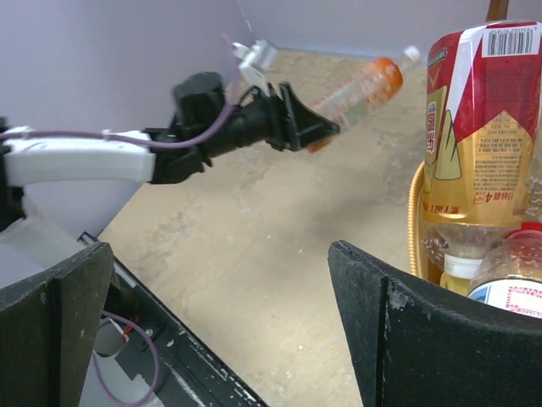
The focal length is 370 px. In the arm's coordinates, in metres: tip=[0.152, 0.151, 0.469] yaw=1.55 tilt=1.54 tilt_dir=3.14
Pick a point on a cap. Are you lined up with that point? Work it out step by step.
Cap: pixel (529, 226)
Spot straight below the gripper: (382, 406)
Gap right in the image ~ 0.162 m
Gap up in the image ~ 0.076 m
Image right, in the arm's axes = (cos(yaw), sin(yaw)) = (cos(1.55), sin(1.55)) = (0.021, 1.000)
Image up, in the arm's axes = (-sin(yaw), cos(yaw)) = (-1.000, 0.021)
Move = gap right * image right + gap up * image up = 0.162 * (0.021, 1.000) + 0.076 * (-1.000, 0.021) = (-0.073, 0.164) m
New position = tip + move = (0.152, 0.151) + (-0.073, 0.164) = (0.079, 0.315) m
Length of the move = sqrt((-0.073)**2 + 0.164**2) = 0.180 m
Lined up (within 0.02 m)? 0.180 >= 0.02, so no
